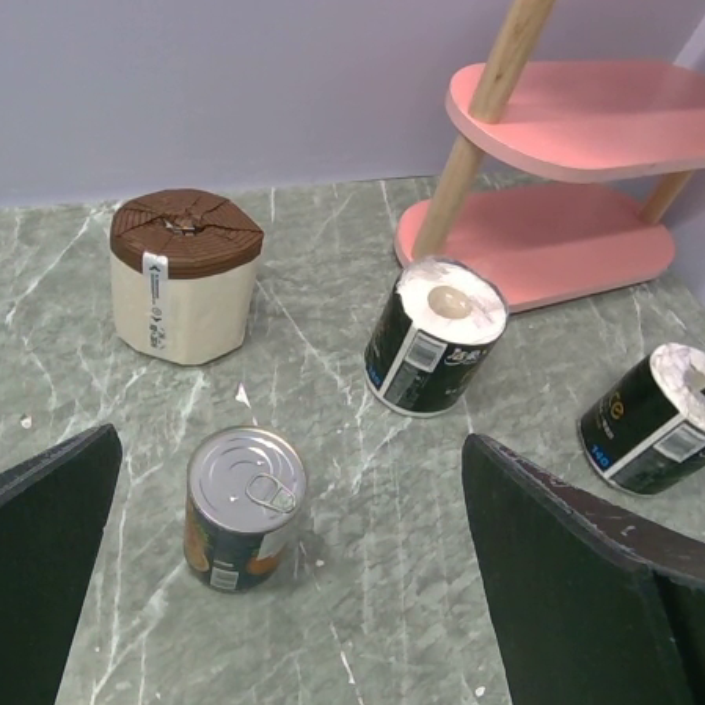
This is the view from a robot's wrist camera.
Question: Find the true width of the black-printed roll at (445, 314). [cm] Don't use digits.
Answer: Nine centimetres.

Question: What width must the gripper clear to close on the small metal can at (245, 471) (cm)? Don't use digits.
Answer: Seven centimetres.

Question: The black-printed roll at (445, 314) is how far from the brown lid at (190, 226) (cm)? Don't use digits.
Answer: Twenty-two centimetres.

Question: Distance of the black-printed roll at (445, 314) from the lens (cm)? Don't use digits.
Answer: Fifty-one centimetres.

